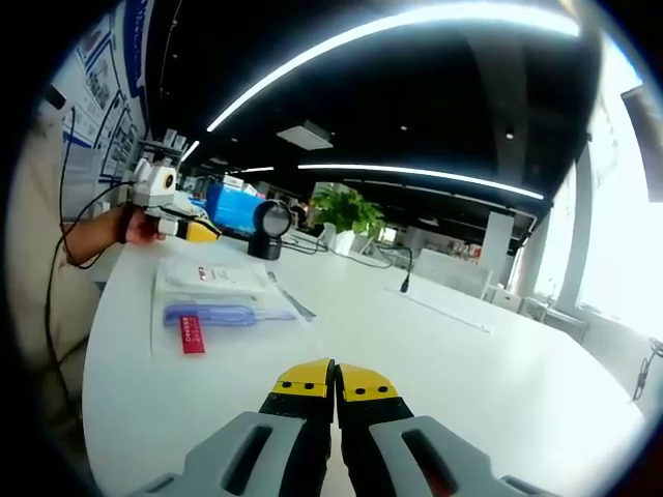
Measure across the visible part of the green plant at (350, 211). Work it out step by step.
True size ~ 31.4 cm
Opposite edges: (316, 207), (382, 215)
Apparent size = sqrt((382 - 316)**2 + (215 - 207)**2) = 66 px
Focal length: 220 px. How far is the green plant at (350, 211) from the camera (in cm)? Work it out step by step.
Depth = focal length * true size / apparent size = 220 * 31.4 / 66 = 104.7 cm
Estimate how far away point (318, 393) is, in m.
0.072
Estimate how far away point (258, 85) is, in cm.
225.3
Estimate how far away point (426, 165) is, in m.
3.860
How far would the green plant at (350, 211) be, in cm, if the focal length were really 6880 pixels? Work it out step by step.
Depth = focal length * true size / apparent size = 6880 * 31.4 / 66 = 3273.2 cm
